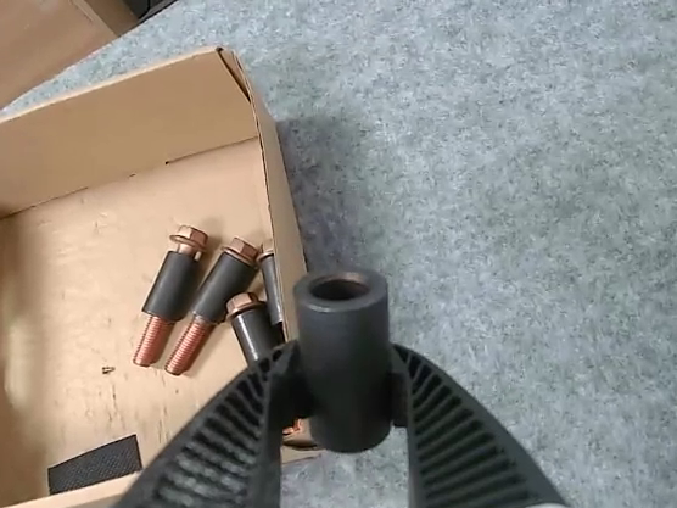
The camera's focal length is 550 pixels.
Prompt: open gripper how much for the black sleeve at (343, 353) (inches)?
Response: 0.8 in

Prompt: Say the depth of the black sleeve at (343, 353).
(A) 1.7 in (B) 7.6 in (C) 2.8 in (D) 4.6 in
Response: D

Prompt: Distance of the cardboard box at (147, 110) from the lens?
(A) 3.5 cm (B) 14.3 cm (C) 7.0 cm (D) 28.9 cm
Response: D

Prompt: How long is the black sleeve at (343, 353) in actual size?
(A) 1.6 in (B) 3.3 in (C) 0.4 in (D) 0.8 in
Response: A

